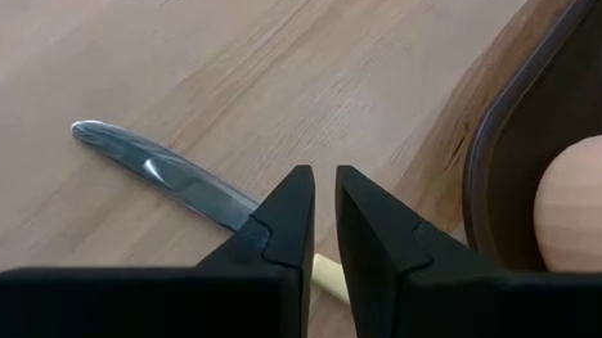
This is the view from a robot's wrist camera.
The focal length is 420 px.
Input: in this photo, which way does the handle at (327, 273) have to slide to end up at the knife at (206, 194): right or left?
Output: left
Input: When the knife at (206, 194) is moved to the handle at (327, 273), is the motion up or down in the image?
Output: down
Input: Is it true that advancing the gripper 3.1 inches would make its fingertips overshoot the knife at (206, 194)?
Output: yes
